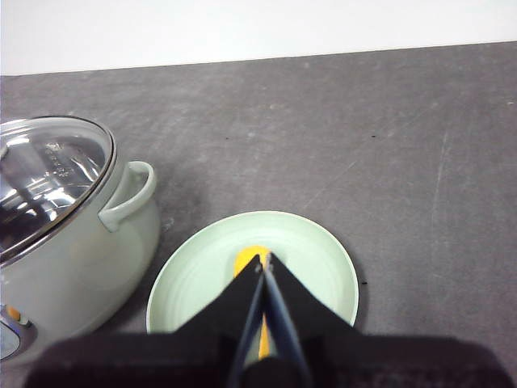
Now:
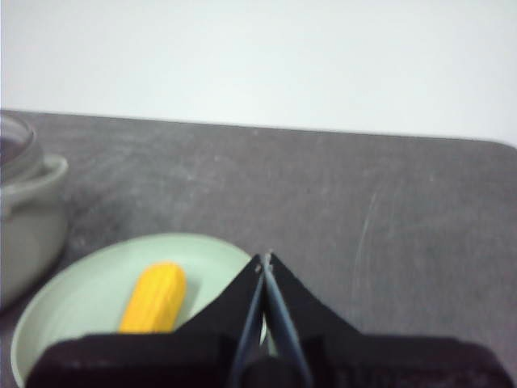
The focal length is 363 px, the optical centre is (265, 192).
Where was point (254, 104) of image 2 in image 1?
[302, 31]
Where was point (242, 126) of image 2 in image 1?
[291, 58]
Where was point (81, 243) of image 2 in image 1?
[172, 222]
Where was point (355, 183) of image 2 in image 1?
[424, 119]
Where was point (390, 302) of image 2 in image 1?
[471, 263]
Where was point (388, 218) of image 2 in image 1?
[464, 162]
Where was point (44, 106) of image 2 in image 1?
[92, 63]
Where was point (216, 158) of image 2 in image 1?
[272, 106]
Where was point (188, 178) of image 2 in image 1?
[249, 135]
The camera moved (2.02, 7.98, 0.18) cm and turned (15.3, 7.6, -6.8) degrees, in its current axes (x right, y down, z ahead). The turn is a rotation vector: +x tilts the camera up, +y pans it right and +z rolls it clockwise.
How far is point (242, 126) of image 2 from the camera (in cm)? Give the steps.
Same point in image 1: (291, 58)
Lens distortion: small
Without the rotation = (291, 58) rotated by (-15.3, -7.6, 6.8) degrees = (252, 162)
Disparity in y = 162 − 126 = 36 px
Pixels from centre = 162 − 192 = -30 px
Depth = (focal length × move down − pixels from centre × move ahead) ÷ disparity = (363 × 7.98 − (-30) × 0.18) ÷ 36 = (2896.74 − (-5.4)) ÷ 36 = 2902.14 ÷ 36 = 80.6 cm
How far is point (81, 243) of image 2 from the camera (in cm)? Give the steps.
Same point in image 1: (172, 222)
Lens distortion: small
Without the rotation = (172, 222) rotated by (-15.3, -7.6, 6.8) degrees = (102, 312)
Disparity in y = 312 − 243 = 69 px
Pixels from centre = 312 − 192 = 120 px
Depth = (focal length × move down − pixels from centre × move ahead) ÷ disparity = (363 × 7.98 − 120 × 0.18) ÷ 69 = (2896.74 − 21.6) ÷ 69 = 2875.14 ÷ 69 = 41.7 cm
